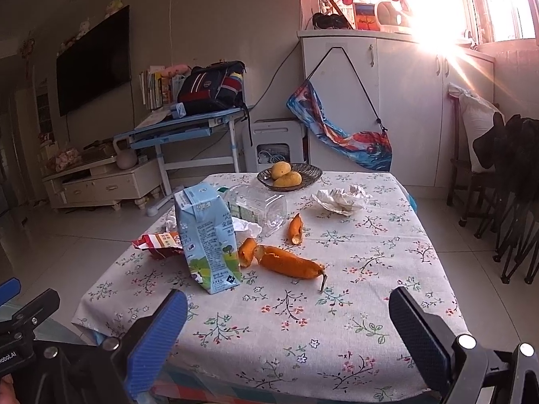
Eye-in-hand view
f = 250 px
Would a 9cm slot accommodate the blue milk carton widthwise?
Yes

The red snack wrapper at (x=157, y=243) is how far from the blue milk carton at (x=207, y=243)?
~9.0cm

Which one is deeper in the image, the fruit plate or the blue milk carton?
The fruit plate

